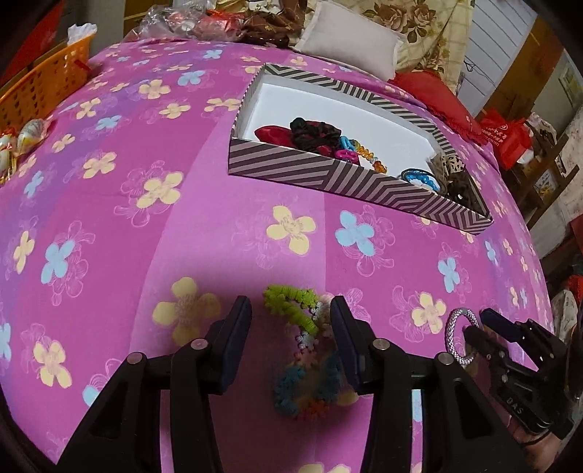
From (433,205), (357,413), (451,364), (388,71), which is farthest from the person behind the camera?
(388,71)

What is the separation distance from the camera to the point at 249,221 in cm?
15.6

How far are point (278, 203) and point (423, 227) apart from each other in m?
0.153

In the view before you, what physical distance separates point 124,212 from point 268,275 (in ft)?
0.391

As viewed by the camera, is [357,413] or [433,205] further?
[433,205]

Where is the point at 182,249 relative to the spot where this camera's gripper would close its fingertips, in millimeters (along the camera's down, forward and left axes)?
(-32, 3, 70)

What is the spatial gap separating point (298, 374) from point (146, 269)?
112mm

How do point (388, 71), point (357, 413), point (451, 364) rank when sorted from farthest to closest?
point (388, 71) > point (357, 413) > point (451, 364)

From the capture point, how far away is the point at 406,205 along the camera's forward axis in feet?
0.640

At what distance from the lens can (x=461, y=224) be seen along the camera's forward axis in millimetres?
216

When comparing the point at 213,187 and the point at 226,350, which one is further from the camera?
the point at 213,187

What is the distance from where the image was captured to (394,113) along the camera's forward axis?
31.0 cm

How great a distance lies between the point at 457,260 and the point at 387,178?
0.433 feet

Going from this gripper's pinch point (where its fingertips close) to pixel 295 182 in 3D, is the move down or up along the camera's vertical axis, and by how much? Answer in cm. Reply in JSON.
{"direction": "up", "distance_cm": 8.6}

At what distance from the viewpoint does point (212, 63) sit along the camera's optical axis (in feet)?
1.014

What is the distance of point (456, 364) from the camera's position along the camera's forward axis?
5.8cm

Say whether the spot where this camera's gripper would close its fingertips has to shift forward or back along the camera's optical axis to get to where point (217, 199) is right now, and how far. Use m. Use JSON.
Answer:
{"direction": "forward", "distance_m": 0.028}

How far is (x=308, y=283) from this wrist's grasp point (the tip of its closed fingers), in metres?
0.020

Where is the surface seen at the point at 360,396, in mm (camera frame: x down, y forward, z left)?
(96, 113, -43)

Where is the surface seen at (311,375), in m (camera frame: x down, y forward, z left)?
(0.076, 0.114, -0.012)

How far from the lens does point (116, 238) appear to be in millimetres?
122

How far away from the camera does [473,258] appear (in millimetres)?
212

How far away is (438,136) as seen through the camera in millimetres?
313

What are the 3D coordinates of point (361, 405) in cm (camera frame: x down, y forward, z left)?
(10.2, 11.0, -4.4)

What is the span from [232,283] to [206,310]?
2.3cm

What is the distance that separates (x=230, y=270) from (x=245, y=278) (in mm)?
11

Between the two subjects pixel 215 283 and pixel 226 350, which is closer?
pixel 226 350
